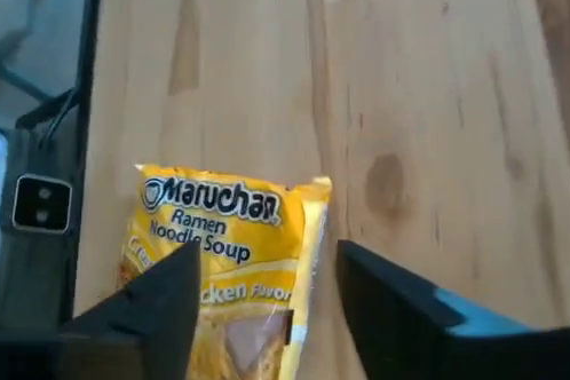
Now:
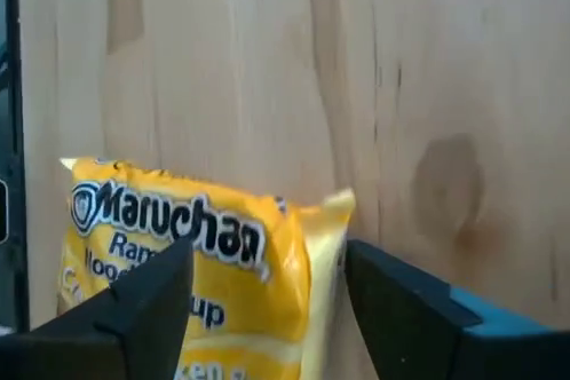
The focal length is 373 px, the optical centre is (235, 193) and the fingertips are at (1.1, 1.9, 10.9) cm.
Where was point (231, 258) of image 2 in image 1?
[257, 218]
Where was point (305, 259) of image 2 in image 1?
[302, 214]
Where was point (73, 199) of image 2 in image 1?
[145, 189]
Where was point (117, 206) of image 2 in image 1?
[178, 192]
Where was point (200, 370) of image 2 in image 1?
[231, 291]
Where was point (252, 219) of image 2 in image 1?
[272, 192]
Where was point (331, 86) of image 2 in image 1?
[321, 124]
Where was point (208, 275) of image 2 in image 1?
[241, 230]
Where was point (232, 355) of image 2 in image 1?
[253, 276]
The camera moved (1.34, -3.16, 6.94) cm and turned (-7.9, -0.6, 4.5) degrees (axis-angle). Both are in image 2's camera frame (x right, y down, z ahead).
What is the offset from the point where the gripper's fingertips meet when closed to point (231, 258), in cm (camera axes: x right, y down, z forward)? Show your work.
Same point in image 1: (257, 218)
Lens distortion: small
Without the rotation = (257, 218) rotated by (7.9, 0.6, -4.5) degrees = (261, 165)
Disparity in y = 165 − 258 = -93 px
Pixels from centre = 165 − 193 = -28 px
Depth = (focal length × move down − pixels from centre × move ahead) ÷ disparity = (373 × (-3.16) − (-28) × 6.94) ÷ (-93) = (-1178.68 − (-194.32)) ÷ (-93) = -984.36 ÷ (-93) = 10.6 cm
Right of the camera = (x − centre x) × depth ÷ focal length = (231 − 235) × 10.6 ÷ 373 = -0.1 cm
Down from the camera = (y − centre y) × depth ÷ focal length = (258 − 193) × 10.6 ÷ 373 = 1.8 cm
Offset = (right, down, depth) − fingertips = (-0.1, 1.8, 10.6) − (1.1, 1.9, 10.9) = (-1.2, -0.1, -0.3) cm
Is that point where the fingertips would close? yes
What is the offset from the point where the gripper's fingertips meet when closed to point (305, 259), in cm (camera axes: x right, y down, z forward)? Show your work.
Same point in image 1: (302, 214)
Lens distortion: small
Without the rotation = (302, 214) rotated by (7.9, 0.6, -4.5) degrees = (306, 157)
Disparity in y = 157 − 259 = -102 px
Pixels from centre = 157 − 193 = -36 px
Depth = (focal length × move down − pixels from centre × move ahead) ÷ disparity = (373 × (-3.16) − (-36) × 6.94) ÷ (-102) = (-1178.68 − (-249.84)) ÷ (-102) = -928.84 ÷ (-102) = 9.1 cm
Right of the camera = (x − centre x) × depth ÷ focal length = (305 − 235) × 9.1 ÷ 373 = 1.7 cm
Down from the camera = (y − centre y) × depth ÷ focal length = (259 − 193) × 9.1 ÷ 373 = 1.6 cm
Offset = (right, down, depth) − fingertips = (1.7, 1.6, 9.1) − (1.1, 1.9, 10.9) = (0.6, -0.3, -1.8) cm
Is that point where the fingertips would close? yes
